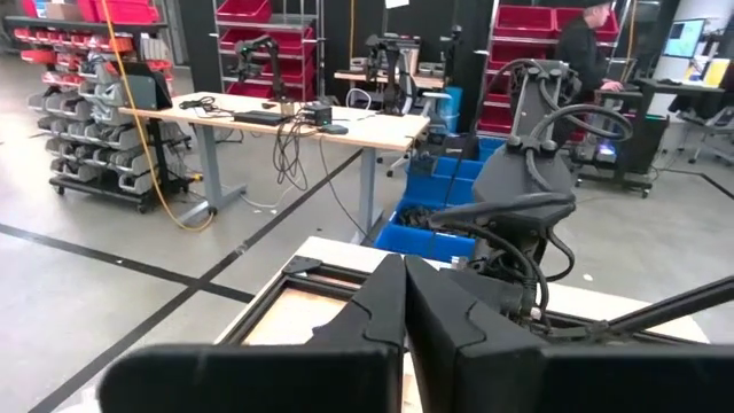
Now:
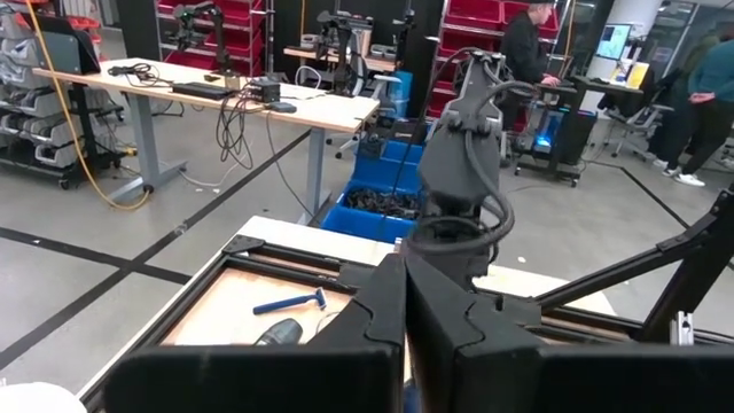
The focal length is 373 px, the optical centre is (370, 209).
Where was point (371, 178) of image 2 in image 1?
[423, 195]
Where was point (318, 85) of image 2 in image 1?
[368, 106]
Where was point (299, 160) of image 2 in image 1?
[352, 179]
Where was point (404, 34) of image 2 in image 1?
[452, 51]
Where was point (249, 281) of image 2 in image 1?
[309, 301]
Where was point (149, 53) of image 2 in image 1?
[213, 86]
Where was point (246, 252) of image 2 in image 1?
[304, 273]
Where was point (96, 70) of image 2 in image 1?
[169, 105]
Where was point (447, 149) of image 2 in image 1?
[508, 169]
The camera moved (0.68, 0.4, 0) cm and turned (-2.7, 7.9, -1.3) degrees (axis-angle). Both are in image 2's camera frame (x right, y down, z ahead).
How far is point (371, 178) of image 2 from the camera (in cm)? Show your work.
Same point in image 1: (423, 195)
Lens distortion: small
Without the rotation = (423, 195) rotated by (2.7, -7.9, 1.3) degrees = (372, 178)
Parallax in x = 372 - 371 = 1 px, too small to triangulate
Depth ~ 252.2 cm
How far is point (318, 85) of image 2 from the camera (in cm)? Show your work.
Same point in image 1: (368, 106)
Lens distortion: small
Without the rotation = (368, 106) rotated by (2.7, -7.9, 1.3) degrees = (318, 85)
Parallax in x = 318 - 318 = 0 px, too small to triangulate
Depth ~ 261.7 cm
